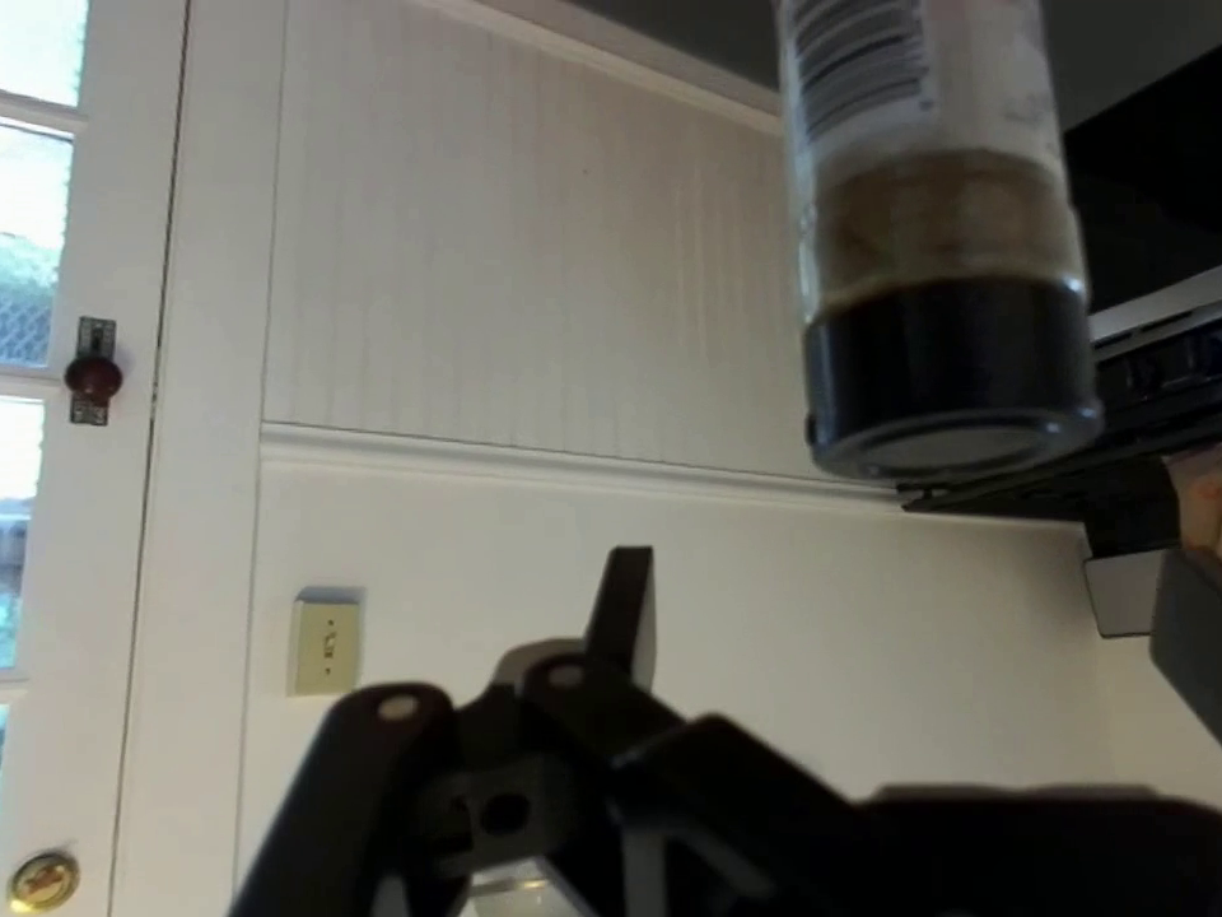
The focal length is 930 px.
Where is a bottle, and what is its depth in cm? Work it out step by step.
Location: (940, 259)
Endpoints: (799, 244), (1076, 223)
Size in pixels = √((1076 - 799)² + (244 - 223)²) = 278 px
Actual size ≈ 4.2 cm
Depth = focal length × actual size / size in pixels = 930 × 4.2 / 278 = 14.1 cm
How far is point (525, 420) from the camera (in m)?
1.434
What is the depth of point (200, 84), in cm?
124.8
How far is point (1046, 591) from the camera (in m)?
2.063
